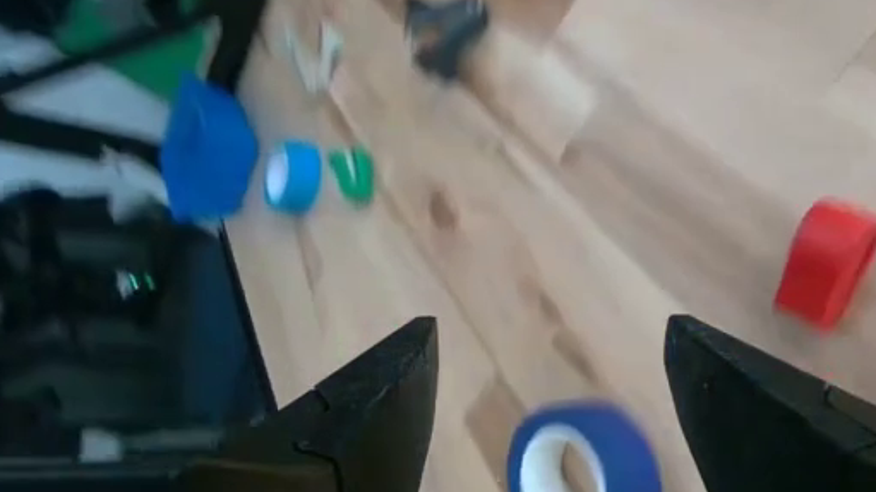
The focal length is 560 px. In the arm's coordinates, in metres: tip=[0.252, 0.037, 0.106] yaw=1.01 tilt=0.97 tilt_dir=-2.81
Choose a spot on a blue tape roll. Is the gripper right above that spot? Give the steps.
Blue tape roll: pixel (587, 427)
Going straight down, the gripper lands at: (802, 342)
Error right in the image ≈ -0.076 m
Error up in the image ≈ -0.032 m
Image right, in the arm's axes = (cos(yaw), sin(yaw)) = (cos(1.01), sin(1.01)) = (0.532, 0.847)
Image up, in the arm's axes = (-sin(yaw), cos(yaw)) = (-0.847, 0.532)
Move = error right × image right + error up × image up = -0.076 × (0.532, 0.847) + (-0.032) × (-0.847, 0.532) = (-0.013, -0.081) m
Goal = tip + move = (0.252, 0.037) + (-0.013, -0.081) = (0.239, -0.044) m
Length of the move = √((-0.013)² + (-0.081)²) = 0.082 m
Lined up (within 0.02 m)? 0.082 ≥ 0.02, so no
